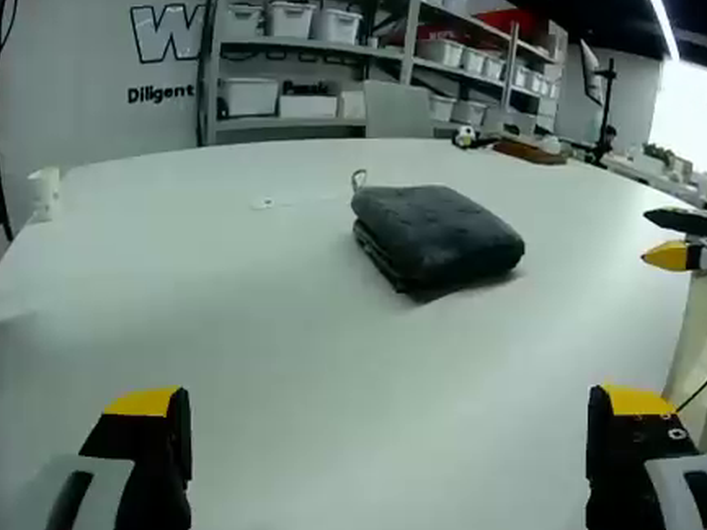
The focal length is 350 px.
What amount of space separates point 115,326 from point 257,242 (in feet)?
0.725

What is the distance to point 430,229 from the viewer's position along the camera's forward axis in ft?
1.217

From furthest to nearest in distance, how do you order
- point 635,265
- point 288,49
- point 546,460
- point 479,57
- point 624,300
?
1. point 479,57
2. point 288,49
3. point 635,265
4. point 624,300
5. point 546,460

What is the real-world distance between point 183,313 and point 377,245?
0.755ft

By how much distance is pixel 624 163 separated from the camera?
90.64 inches

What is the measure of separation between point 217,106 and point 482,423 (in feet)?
8.346

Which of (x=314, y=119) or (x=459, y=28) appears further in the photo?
(x=459, y=28)

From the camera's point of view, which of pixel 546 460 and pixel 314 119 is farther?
pixel 314 119

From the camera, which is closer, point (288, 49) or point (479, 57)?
point (288, 49)

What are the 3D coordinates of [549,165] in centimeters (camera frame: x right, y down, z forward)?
(84.6, -42.6, 128.1)

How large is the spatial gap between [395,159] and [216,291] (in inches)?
30.49

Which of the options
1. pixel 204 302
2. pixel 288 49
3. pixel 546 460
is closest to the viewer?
pixel 546 460

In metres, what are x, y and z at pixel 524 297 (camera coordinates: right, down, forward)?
(0.197, 0.040, 0.364)

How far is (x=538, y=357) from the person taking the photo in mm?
275

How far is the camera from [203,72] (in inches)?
84.33

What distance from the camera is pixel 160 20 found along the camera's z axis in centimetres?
174.8

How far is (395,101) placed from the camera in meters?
1.724

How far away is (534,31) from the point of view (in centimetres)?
374.3

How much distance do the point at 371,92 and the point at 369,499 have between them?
5.855 ft

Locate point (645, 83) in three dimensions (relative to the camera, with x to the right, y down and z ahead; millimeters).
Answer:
(4741, -2915, 3522)

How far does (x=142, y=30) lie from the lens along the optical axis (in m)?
1.708

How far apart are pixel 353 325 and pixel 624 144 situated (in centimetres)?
621.5

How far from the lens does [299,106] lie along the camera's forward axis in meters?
2.351
